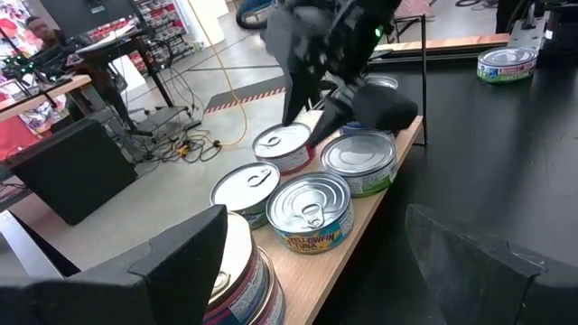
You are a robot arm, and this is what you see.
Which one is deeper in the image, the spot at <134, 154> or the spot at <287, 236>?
The spot at <134, 154> is deeper.
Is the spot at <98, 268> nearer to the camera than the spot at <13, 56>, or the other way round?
The closer one is the spot at <98, 268>.
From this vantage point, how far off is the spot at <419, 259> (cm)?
Roughly 9.7 centimetres.
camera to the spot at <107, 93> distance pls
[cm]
Roughly 258.5 centimetres from the viewpoint.
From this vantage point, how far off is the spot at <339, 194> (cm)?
Roughly 28.5 centimetres.
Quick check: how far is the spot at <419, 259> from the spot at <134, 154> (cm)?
I get 291.7 centimetres.
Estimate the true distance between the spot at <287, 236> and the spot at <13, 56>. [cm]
Somewhere around 308.5 centimetres.
